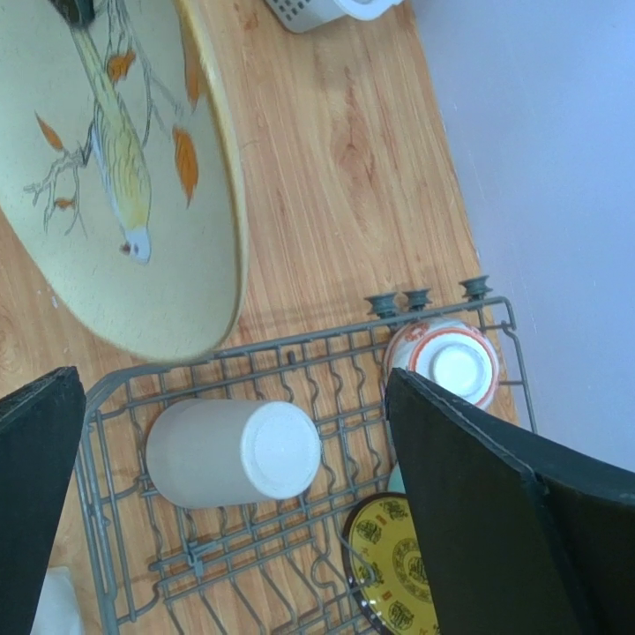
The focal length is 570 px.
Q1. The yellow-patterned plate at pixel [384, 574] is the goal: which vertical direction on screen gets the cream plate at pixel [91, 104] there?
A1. Down.

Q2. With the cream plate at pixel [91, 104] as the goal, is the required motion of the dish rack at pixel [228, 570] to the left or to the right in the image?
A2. Left.

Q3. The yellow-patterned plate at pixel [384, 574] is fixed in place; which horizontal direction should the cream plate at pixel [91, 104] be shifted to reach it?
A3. Right.

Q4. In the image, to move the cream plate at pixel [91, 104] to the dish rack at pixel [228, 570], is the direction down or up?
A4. Down.

